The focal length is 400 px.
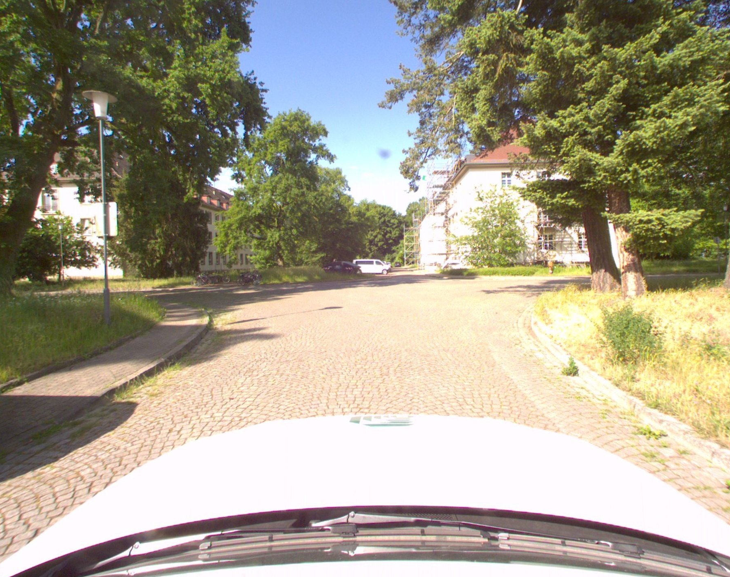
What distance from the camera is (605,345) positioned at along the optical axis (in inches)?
202

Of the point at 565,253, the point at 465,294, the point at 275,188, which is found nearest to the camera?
the point at 465,294

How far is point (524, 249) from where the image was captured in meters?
43.3

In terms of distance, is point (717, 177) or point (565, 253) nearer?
point (717, 177)

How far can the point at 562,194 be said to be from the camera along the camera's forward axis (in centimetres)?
989

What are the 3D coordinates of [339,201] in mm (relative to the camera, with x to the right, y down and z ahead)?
(-4840, -16706, 76365)

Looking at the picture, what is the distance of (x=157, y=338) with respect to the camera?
8588 millimetres

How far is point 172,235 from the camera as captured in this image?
36.4 metres

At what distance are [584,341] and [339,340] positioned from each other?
4.32m

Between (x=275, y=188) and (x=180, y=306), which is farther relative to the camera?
(x=275, y=188)

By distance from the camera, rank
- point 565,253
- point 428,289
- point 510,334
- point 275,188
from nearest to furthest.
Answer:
point 510,334, point 428,289, point 565,253, point 275,188

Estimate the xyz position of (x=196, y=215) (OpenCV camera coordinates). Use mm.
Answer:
(-15821, -6845, 37452)

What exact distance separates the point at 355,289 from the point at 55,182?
18.2 metres

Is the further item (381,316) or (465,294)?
(465,294)

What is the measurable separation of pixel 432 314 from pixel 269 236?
43769 mm

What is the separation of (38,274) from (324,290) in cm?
2926

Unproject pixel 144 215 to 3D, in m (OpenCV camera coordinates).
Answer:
(-9.88, -3.26, 17.89)

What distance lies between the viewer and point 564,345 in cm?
656

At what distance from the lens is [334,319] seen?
10395 mm

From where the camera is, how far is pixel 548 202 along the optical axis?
1031 centimetres

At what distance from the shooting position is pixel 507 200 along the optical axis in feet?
122

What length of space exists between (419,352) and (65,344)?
6135 millimetres

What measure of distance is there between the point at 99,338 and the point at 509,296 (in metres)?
13.5
